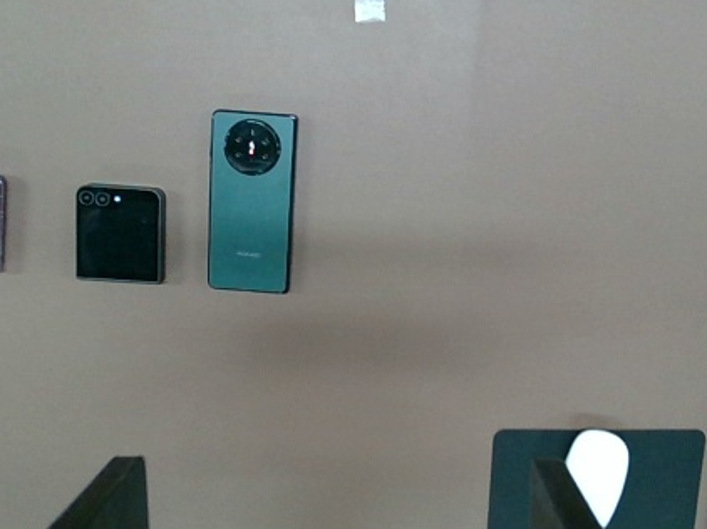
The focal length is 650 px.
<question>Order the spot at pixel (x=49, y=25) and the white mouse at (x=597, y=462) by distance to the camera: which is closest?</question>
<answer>the spot at pixel (x=49, y=25)</answer>
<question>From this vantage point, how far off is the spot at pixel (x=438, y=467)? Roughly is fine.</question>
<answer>approximately 0.63 meters</answer>
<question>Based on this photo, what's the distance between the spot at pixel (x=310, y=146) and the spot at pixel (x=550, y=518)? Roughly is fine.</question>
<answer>approximately 0.46 meters</answer>
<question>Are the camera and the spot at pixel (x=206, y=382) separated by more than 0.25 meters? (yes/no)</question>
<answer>yes</answer>
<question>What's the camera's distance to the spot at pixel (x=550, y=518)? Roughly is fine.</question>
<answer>approximately 0.13 meters</answer>
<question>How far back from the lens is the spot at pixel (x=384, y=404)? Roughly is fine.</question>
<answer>approximately 0.61 meters</answer>
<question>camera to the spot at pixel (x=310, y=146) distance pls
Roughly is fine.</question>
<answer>approximately 0.56 meters</answer>
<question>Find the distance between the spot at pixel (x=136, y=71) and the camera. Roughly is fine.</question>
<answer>approximately 0.54 meters</answer>
